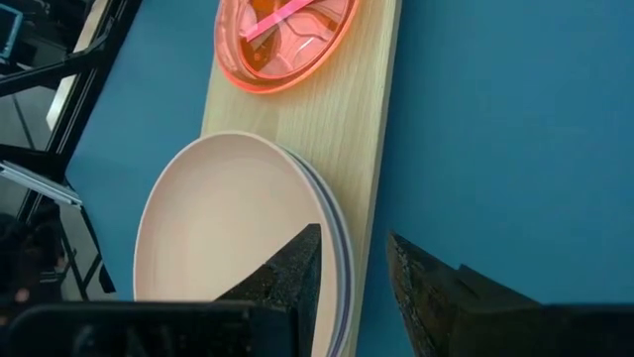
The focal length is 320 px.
pixel of the big salmon plate: (233,223)
orange-pink plate position in the image: (287,40)
